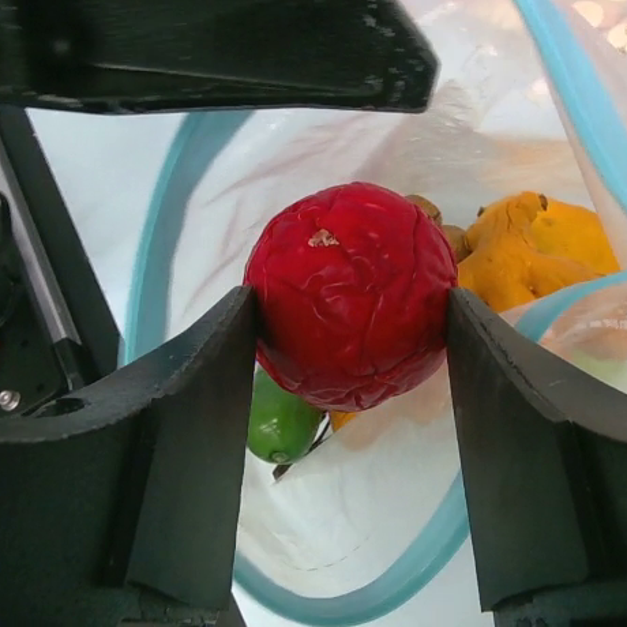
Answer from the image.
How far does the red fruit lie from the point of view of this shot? 5 in
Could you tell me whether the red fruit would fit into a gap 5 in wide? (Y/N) Y
